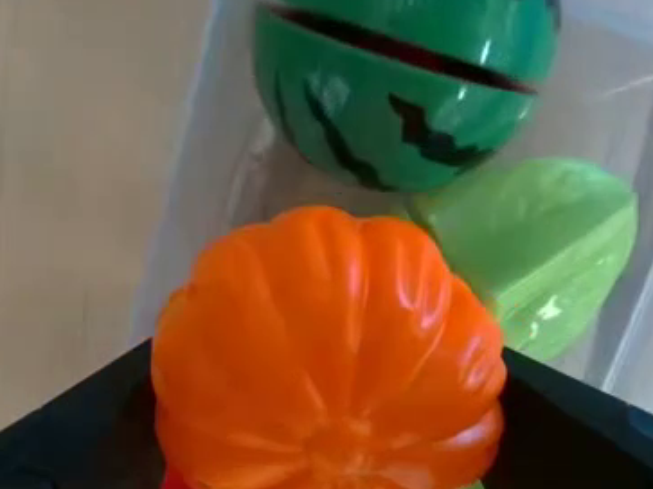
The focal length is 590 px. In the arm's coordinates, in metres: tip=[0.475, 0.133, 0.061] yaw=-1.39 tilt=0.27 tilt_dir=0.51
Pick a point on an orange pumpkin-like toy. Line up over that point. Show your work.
Orange pumpkin-like toy: pixel (322, 374)
Where the gripper would land: (321, 360)
Gap right in the picture ~ 0.000 m
Gap up in the picture ~ 0.007 m (measured parallel to the ground, though from here the point appears below the landing spot)
Picture right, in the arm's axes = (cos(yaw), sin(yaw)) = (cos(-1.39), sin(-1.39)) = (0.180, -0.984)
Picture up, in the arm's axes = (-sin(yaw), cos(yaw)) = (0.984, 0.180)
Move = gap right * picture right + gap up * picture up = 0.000 * (0.180, -0.984) + 0.007 * (0.984, 0.180) = (0.007, 0.001) m
New position = tip + move = (0.475, 0.133) + (0.007, 0.001) = (0.482, 0.134) m
Distance to move = sqrt(0.007**2 + 0.001**2) = 0.007 m
Lined up before moving (within 0.02 m)? 0.007 < 0.02, so yes
